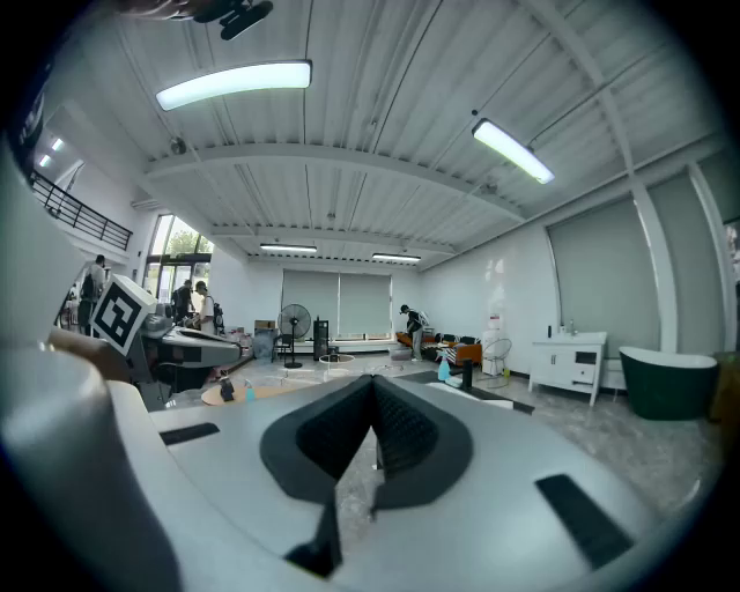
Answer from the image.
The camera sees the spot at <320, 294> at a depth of 5.16 m.
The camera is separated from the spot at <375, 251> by 4.60 m.
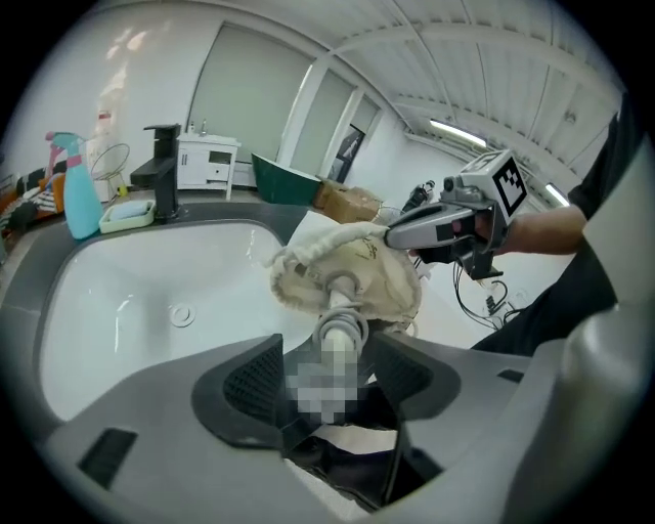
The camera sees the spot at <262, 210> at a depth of 0.39 m.
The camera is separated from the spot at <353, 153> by 3.25 m.
